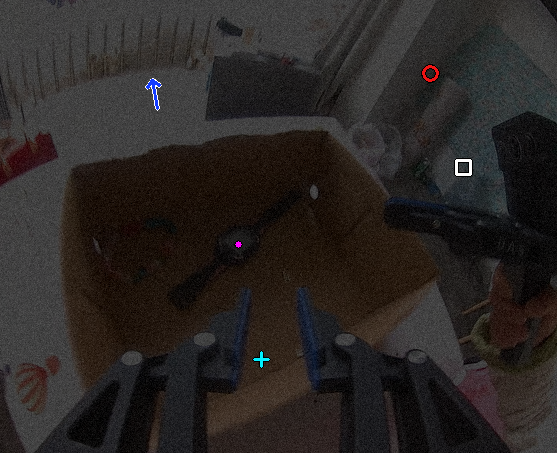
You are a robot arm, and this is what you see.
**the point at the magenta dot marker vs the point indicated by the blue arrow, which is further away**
point indicated by the blue arrow

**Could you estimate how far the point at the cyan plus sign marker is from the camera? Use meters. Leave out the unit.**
0.206

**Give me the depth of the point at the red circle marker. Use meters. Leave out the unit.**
1.222

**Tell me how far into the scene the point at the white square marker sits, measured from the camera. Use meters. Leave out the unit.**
1.350

